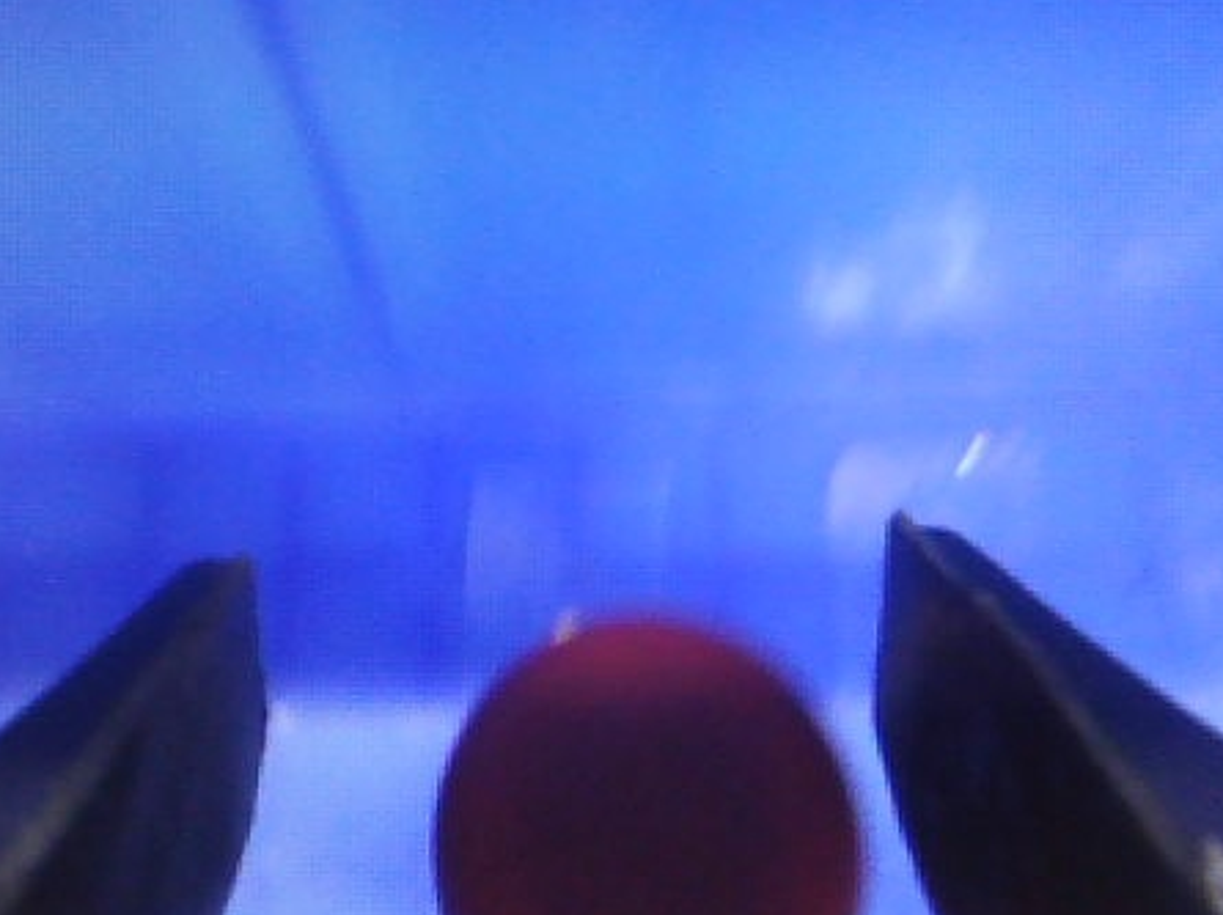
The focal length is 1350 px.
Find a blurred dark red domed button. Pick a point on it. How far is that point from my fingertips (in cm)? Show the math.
Where the fingertips would meet: at (576, 645), depth ≈ 11.7 cm
Blurred dark red domed button: at (652, 795), depth ≈ 12.4 cm
Forward = object depth - fingertip depth = 12.4 - 11.7 = 0.7 cm
Right of the fingertips ≈ 0.7 cm
Down from the fingertips ≈ 1.6 cm
Distance = √(forward² + right² + down²) = √(0.7² + 0.7² + 1.6²) = 1.9 cm
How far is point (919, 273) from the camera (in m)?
0.18
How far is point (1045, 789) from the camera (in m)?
0.08
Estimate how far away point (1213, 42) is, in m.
0.14
